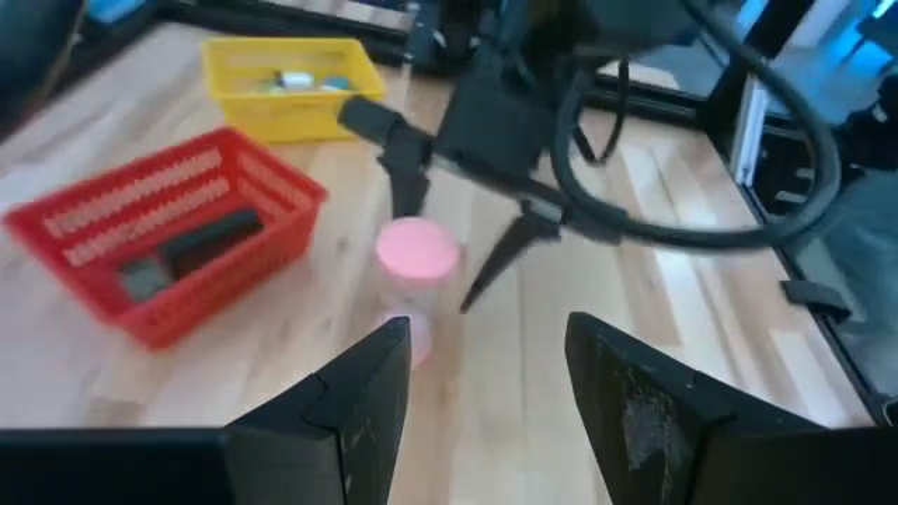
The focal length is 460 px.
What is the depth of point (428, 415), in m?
0.283
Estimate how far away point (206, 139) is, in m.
0.337
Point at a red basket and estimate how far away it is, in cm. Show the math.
Location: (94, 225)
Edge pixels: (134, 162), (230, 300)
Size in the image = sqrt((230 - 134)**2 + (300 - 162)**2) = 168 px
True size ~ 11.6 cm
Distance = focal length * true size / size in the image = 460 * 11.6 / 168 = 31.8 cm
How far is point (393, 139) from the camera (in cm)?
26.8
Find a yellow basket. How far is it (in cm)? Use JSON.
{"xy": [285, 117], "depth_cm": 41.3}
